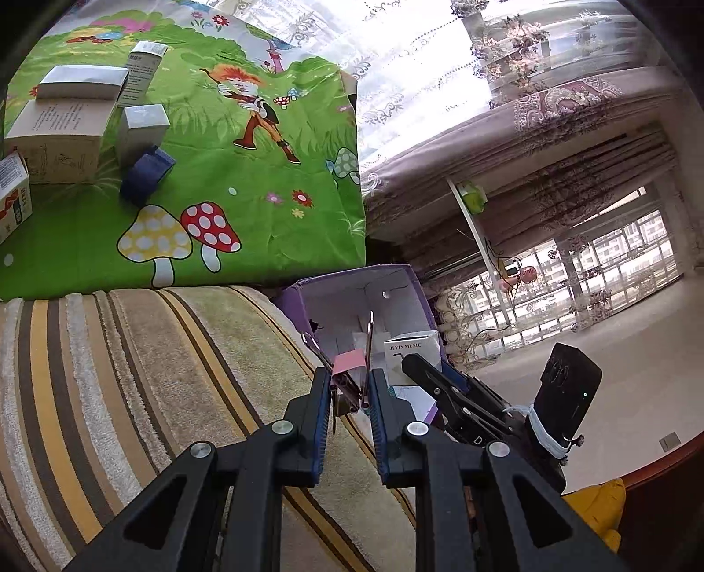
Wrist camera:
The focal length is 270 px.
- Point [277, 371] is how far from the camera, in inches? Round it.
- ~6 in
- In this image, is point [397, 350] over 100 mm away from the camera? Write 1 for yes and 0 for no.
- 1
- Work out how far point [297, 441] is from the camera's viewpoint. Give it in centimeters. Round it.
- ~7 cm
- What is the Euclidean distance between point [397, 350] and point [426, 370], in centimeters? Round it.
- ~3 cm
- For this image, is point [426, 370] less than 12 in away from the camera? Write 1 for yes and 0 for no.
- 1
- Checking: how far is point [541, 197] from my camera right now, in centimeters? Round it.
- ~123 cm
